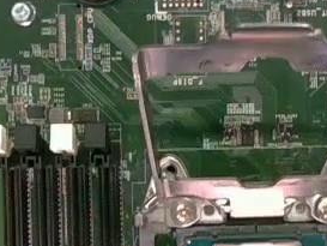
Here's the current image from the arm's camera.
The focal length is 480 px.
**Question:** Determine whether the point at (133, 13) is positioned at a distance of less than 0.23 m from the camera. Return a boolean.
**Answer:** True

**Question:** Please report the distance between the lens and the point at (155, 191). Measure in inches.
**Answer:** Maybe 6.1 in.

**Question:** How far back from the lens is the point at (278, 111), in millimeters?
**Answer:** About 153 mm from the camera.

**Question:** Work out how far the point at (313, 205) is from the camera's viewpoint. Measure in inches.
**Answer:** The depth is 5.8 in.

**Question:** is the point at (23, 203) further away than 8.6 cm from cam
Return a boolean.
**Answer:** True

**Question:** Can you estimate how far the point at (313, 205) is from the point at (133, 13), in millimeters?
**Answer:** About 85 mm apart.

